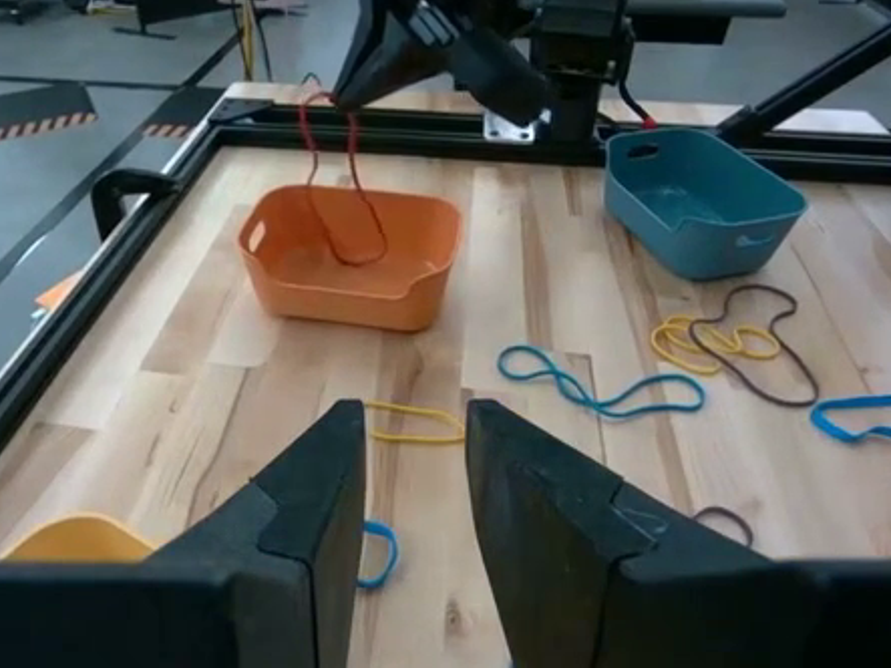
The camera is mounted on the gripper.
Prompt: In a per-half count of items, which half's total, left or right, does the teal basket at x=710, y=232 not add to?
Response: left

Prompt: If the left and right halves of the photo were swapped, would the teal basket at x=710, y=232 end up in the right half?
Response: no

